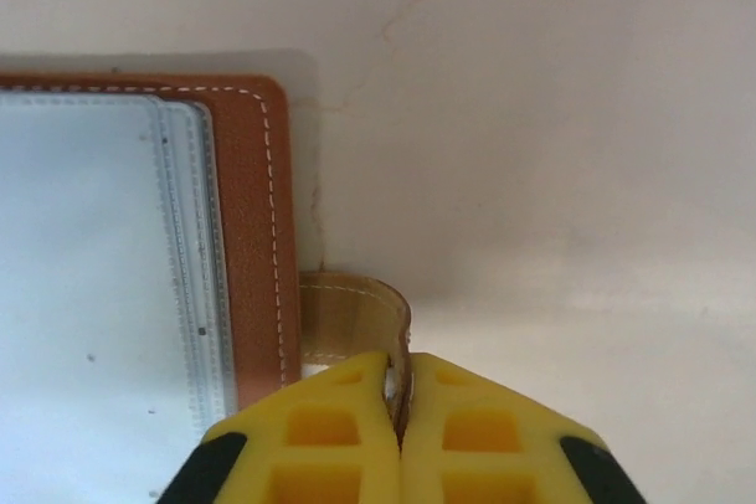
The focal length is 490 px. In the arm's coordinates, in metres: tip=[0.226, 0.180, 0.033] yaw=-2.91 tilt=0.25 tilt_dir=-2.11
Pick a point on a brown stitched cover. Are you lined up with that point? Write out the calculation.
Brown stitched cover: at (253, 232)
Spot straight below the gripper: (389, 338)
Offset right in the image ≈ -0.028 m
Offset up in the image ≈ 0.026 m
Image right, in the arm's axes = (cos(yaw), sin(yaw)) = (cos(-2.91), sin(-2.91)) = (-0.973, -0.230)
Image up, in the arm's axes = (-sin(yaw), cos(yaw)) = (0.230, -0.973)
Move = offset right × image right + offset up × image up = -0.028 × (-0.973, -0.230) + 0.026 × (0.230, -0.973) = (0.033, -0.019) m
New position = tip + move = (0.226, 0.180) + (0.033, -0.019) = (0.259, 0.161) m
Distance to move = √(0.033² + (-0.019)²) = 0.038 m
Lined up (within 0.02 m)? 0.038 ≥ 0.02, so no
